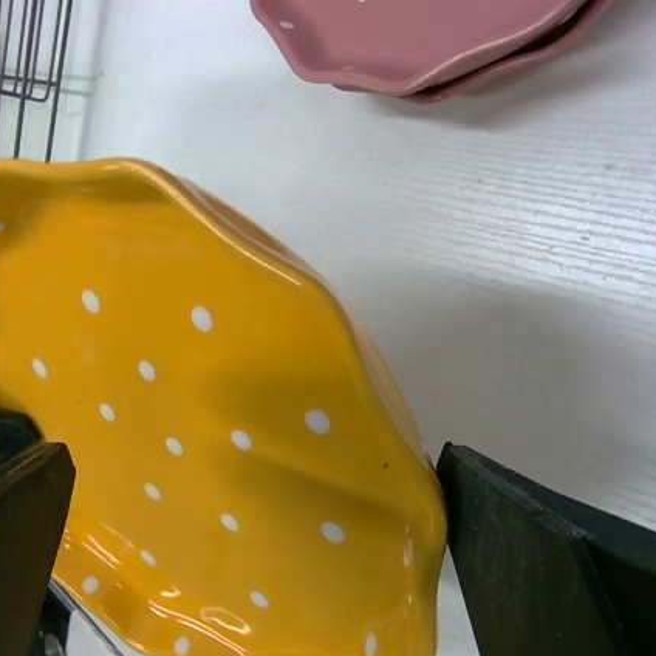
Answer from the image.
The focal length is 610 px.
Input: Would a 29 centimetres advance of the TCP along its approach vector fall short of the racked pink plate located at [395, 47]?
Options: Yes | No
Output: No
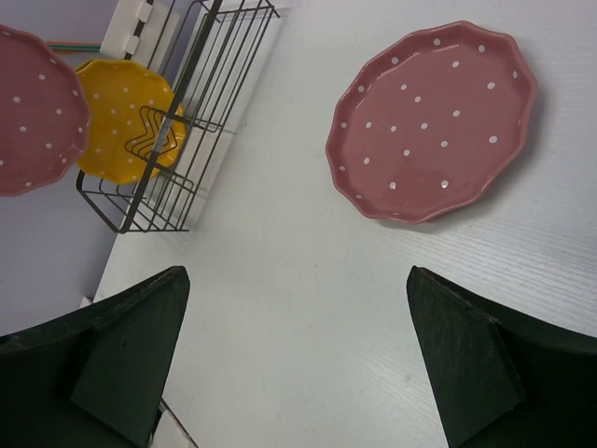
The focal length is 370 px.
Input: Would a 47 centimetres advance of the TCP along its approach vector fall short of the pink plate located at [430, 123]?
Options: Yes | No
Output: No
